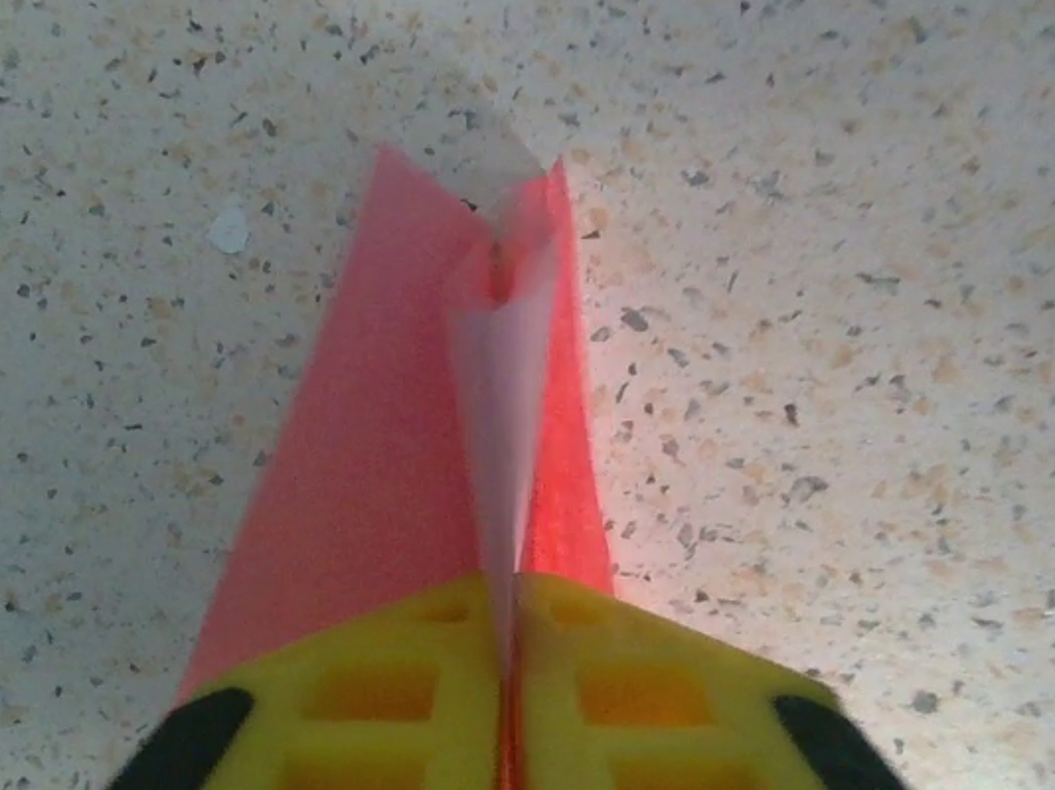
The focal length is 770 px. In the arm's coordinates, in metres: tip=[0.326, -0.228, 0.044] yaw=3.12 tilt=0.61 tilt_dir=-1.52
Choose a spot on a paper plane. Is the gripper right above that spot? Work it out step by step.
Paper plane: at (386, 473)
Going straight down, the gripper lands at: (522, 568)
Error right in the picture ≈ -0.023 m
Error up in the picture ≈ 0.015 m
Picture right, in the arm's axes = (cos(yaw), sin(yaw)) = (cos(3.12), sin(3.12)) = (-1.000, 0.022)
Picture up, in the arm's axes = (-sin(yaw), cos(yaw)) = (-0.022, -1.000)
Move = error right × picture right + error up × picture up = -0.023 × (-1.000, 0.022) + 0.015 × (-0.022, -1.000) = (0.023, -0.016) m
Target = tip + move = (0.326, -0.228) + (0.023, -0.016) = (0.349, -0.244) m
Length of the move = √(0.023² + (-0.016)²) = 0.028 m
Lined up (within 0.02 m)? 0.028 ≥ 0.02, so no
